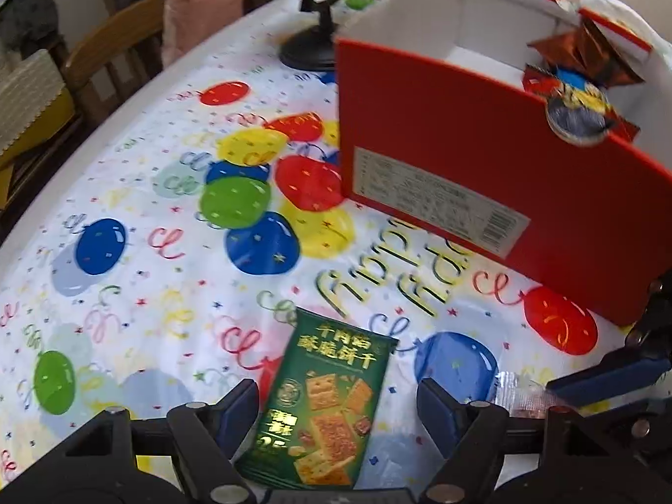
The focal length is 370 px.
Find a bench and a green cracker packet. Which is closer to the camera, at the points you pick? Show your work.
Bench: pixel (145, 275), depth: about 20.4 cm
Green cracker packet: pixel (328, 408), depth: about 15.2 cm
Comparison: 15.2 < 20.4
Closer: green cracker packet
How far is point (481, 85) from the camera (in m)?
0.121
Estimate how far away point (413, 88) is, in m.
0.138
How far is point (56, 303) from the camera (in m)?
0.197
